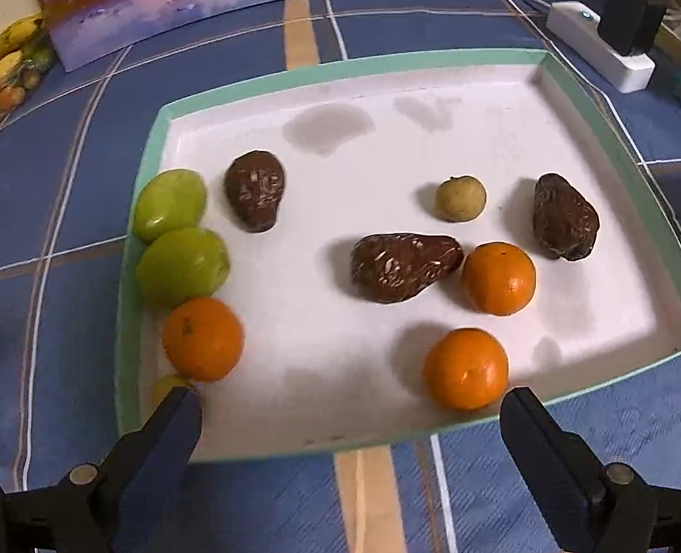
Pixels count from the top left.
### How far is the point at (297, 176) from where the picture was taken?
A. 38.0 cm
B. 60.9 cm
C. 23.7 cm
C

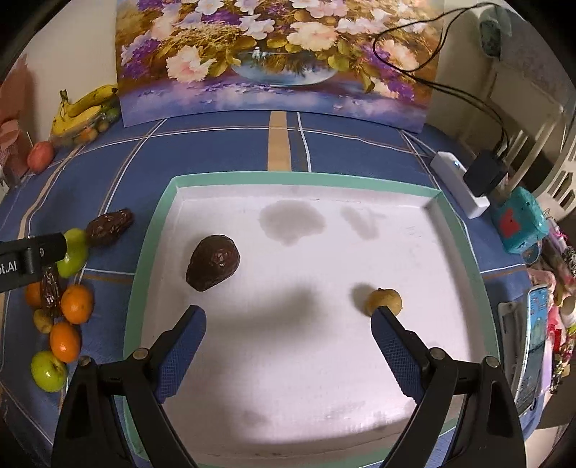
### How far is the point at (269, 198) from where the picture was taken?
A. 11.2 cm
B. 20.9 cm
B

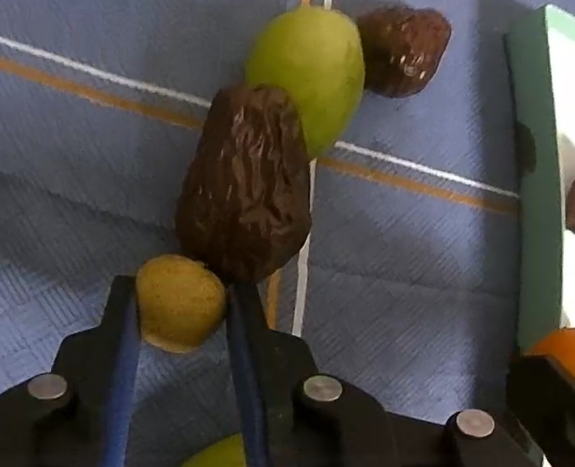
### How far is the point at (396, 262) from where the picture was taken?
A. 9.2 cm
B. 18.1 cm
B

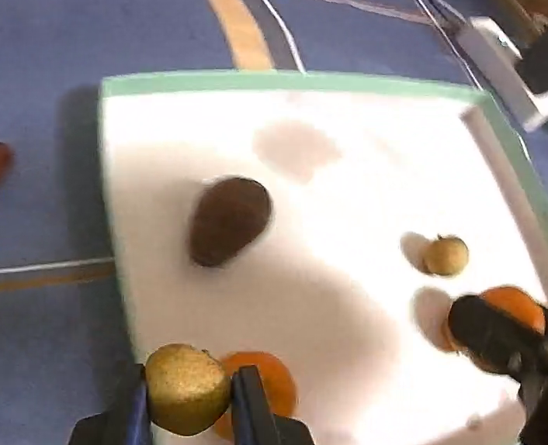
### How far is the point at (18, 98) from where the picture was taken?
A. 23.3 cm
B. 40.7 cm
A

